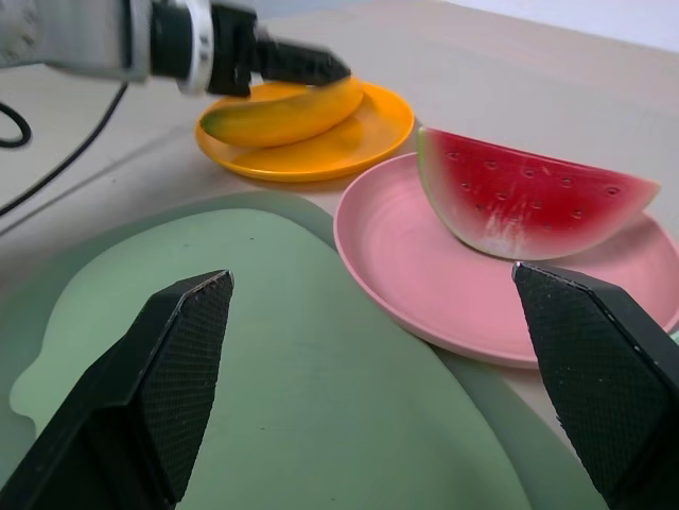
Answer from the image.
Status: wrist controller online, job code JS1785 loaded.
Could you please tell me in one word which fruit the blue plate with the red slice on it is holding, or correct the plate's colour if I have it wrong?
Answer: Pink
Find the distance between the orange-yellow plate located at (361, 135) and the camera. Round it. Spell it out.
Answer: thirty-eight centimetres
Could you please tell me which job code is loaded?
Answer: Job code JS1785
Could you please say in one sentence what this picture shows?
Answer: A gripper's two dark fingers frame a pale table with a green mat and two plates of toy-like fruit, while another robot arm reaches in from the upper left.
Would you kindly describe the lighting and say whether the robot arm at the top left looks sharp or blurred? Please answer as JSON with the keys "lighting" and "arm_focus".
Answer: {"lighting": "bright", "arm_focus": "blurred"}
